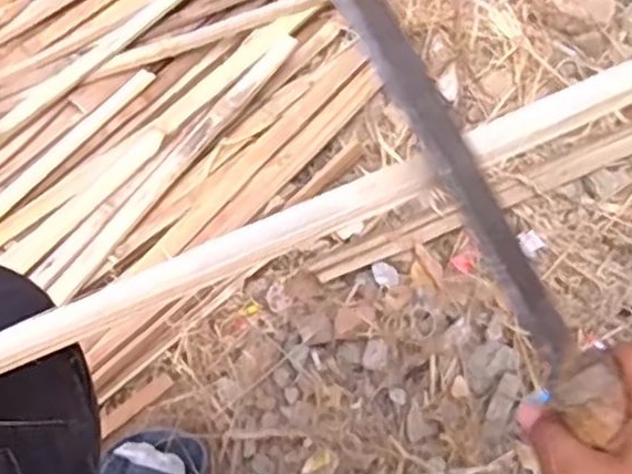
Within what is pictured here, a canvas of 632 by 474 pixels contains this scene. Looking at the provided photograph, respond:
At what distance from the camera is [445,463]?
2.648 feet

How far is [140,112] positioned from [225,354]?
34.0 cm

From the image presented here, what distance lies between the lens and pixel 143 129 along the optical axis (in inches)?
37.57

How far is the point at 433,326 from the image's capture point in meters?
0.883

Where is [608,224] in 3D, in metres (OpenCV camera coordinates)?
(0.358, -0.014, 0.953)

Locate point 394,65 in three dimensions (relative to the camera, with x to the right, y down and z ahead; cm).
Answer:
(3.5, -7.6, 35.2)

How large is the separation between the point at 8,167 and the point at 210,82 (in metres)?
0.268

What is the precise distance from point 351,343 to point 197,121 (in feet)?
1.103

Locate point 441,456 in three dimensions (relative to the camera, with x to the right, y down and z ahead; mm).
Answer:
(132, 234, 809)

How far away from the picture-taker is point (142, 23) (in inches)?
40.24

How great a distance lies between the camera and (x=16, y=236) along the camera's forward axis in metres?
0.887

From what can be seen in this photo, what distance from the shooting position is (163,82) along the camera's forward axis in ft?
3.342

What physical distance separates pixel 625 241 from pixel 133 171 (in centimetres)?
59.9

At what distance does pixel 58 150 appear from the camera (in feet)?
3.106

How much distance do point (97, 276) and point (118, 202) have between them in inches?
3.62

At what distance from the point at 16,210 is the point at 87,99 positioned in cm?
17.1

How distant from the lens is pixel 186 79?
3.384 feet

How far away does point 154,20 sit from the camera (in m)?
1.029
